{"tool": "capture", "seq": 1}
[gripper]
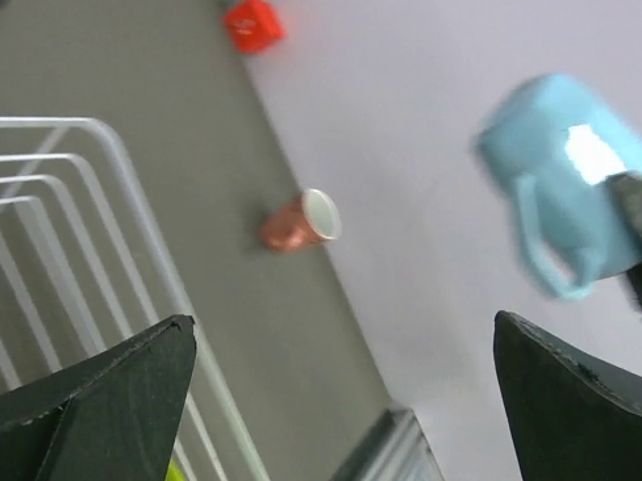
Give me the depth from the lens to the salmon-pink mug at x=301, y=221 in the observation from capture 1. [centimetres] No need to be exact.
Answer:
63
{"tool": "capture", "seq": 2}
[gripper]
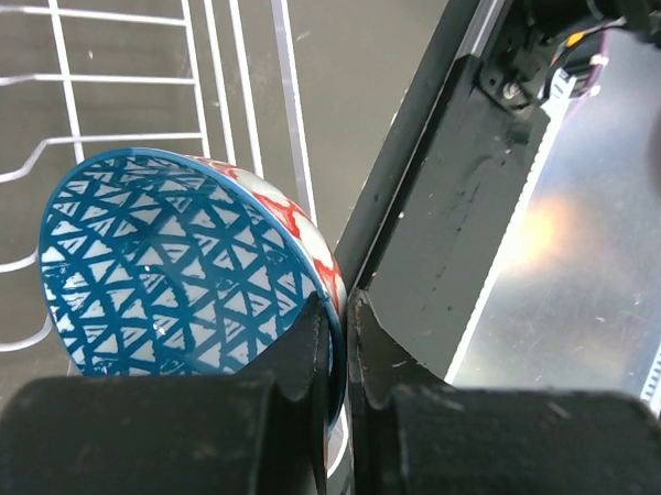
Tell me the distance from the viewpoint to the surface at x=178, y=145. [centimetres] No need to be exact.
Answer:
26
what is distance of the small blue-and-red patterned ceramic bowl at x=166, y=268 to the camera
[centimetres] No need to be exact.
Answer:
18
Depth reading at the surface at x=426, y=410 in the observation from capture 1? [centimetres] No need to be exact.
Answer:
81
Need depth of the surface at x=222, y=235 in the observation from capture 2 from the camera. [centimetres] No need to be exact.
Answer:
17
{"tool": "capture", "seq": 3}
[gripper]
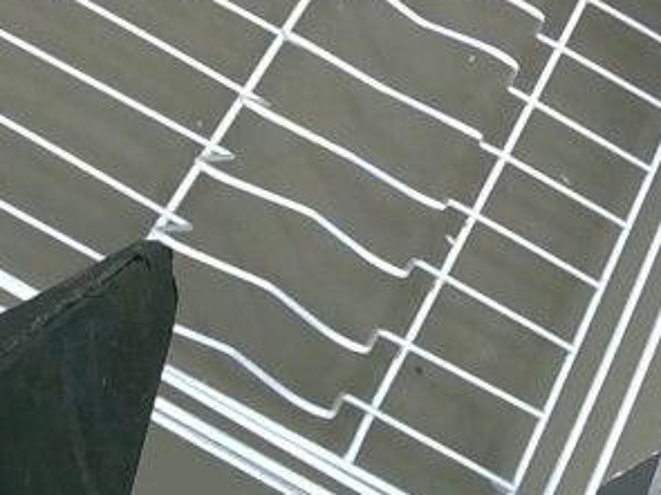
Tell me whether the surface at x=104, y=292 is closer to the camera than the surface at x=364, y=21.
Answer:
yep
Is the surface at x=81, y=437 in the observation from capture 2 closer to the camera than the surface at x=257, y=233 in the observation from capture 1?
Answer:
yep
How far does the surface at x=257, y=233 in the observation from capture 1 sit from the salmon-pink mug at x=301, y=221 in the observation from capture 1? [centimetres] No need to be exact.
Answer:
8
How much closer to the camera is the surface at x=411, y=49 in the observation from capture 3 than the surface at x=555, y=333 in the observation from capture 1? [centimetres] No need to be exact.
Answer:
30
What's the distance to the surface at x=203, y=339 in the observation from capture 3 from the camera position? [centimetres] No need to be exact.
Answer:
36
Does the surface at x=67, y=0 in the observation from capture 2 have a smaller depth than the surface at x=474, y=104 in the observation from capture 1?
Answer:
yep
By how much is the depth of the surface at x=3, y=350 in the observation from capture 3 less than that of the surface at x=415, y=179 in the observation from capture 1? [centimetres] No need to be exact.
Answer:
66
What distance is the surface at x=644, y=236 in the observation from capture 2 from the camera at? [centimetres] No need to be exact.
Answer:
52
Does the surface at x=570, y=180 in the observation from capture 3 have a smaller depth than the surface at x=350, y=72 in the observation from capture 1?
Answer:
yep
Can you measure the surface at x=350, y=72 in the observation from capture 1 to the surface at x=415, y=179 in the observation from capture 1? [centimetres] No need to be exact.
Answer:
19
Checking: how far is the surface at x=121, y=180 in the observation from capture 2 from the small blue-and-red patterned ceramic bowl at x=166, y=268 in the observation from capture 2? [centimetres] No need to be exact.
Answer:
5
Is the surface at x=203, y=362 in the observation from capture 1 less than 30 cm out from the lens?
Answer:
nope
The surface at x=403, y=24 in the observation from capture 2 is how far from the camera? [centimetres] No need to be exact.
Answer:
33
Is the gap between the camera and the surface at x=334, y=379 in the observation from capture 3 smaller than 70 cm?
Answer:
yep
